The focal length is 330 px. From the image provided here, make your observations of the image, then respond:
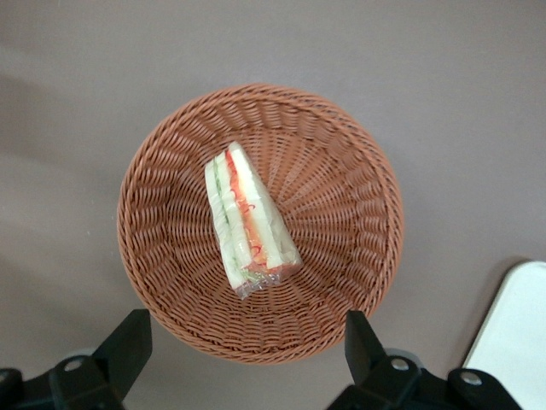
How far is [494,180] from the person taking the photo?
1.245 ft

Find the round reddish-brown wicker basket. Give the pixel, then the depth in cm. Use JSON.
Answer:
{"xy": [341, 189], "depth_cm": 37.0}

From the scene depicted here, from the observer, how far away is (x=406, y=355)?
1.372ft

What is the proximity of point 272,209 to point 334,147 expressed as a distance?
104mm

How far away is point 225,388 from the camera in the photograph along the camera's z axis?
43.0 centimetres

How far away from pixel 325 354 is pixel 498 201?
0.279 m

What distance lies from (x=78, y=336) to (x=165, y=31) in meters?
0.385

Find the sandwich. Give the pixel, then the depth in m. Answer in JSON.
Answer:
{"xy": [248, 222], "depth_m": 0.285}

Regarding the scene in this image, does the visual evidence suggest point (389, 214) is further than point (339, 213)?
No

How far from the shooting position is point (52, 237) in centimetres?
39.9

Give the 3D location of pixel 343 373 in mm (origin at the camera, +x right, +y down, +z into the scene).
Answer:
(88, 211, 424)

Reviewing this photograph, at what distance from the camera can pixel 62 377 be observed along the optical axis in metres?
0.097

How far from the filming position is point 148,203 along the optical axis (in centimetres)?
35.7

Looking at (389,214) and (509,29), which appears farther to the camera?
(509,29)

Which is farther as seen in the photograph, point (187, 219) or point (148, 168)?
point (187, 219)

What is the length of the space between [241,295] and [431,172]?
0.850ft

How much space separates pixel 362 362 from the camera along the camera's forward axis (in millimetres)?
118

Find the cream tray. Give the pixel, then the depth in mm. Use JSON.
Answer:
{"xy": [516, 342], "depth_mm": 410}

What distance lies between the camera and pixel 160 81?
367 mm

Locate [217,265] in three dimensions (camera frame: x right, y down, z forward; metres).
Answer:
(-0.067, 0.065, 0.386)
